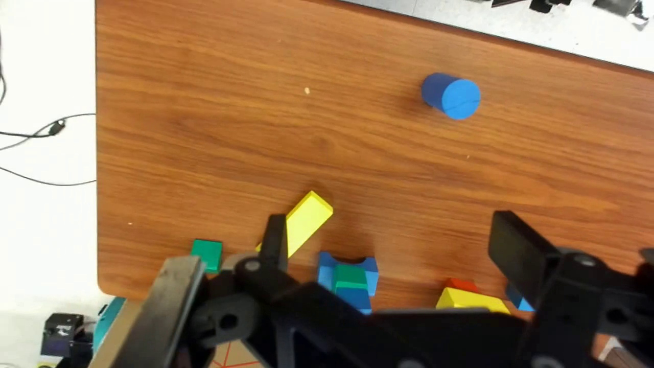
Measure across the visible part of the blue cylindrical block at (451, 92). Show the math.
Physical size: about 2.8 cm
Edge pixels: (446, 113), (455, 77)
Size in pixels = sqrt((455 - 446)^2 + (113 - 77)^2) = 37 px
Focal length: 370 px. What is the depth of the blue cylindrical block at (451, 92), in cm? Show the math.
Distance = focal length * physical size / size in pixels = 370 * 2.8 / 37 = 28.0 cm
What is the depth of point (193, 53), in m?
0.332
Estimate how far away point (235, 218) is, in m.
0.392
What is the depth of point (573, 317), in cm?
8.5
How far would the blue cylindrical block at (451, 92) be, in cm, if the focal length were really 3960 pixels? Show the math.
Distance = focal length * physical size / size in pixels = 3960 * 2.8 / 37 = 299.7 cm
